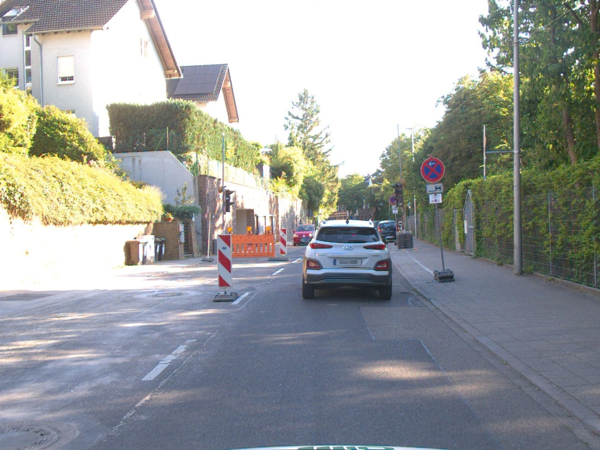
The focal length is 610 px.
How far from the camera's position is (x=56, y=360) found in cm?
706

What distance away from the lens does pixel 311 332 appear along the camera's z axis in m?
8.43

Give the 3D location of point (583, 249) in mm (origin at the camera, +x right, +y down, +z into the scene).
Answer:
(5721, 474, 12107)

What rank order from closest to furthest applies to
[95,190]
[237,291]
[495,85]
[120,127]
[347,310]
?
[347,310] → [237,291] → [95,190] → [495,85] → [120,127]

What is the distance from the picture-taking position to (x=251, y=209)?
41.1 m

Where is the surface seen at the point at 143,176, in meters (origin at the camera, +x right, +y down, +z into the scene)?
(-8.04, -2.36, 31.24)

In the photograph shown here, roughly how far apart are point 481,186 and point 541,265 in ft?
22.4

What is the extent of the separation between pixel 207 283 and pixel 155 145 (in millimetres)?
17909

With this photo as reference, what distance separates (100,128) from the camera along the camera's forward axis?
109 feet

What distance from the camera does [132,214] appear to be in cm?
2264

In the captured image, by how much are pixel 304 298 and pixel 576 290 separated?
5301 millimetres

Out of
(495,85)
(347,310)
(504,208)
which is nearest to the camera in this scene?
(347,310)

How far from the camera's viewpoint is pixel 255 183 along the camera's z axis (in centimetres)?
4831

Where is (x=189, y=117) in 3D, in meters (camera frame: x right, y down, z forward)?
(-5.82, -5.38, 31.94)

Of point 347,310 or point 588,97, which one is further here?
point 588,97

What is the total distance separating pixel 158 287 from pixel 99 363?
857 centimetres

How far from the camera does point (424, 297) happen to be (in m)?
12.4

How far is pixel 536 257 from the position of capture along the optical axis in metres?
15.3

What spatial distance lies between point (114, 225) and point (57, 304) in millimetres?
10238

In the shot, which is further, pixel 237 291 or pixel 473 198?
pixel 473 198

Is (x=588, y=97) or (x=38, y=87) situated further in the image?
(x=38, y=87)

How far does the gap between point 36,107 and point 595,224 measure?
2665cm

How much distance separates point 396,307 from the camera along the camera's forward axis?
10.9m
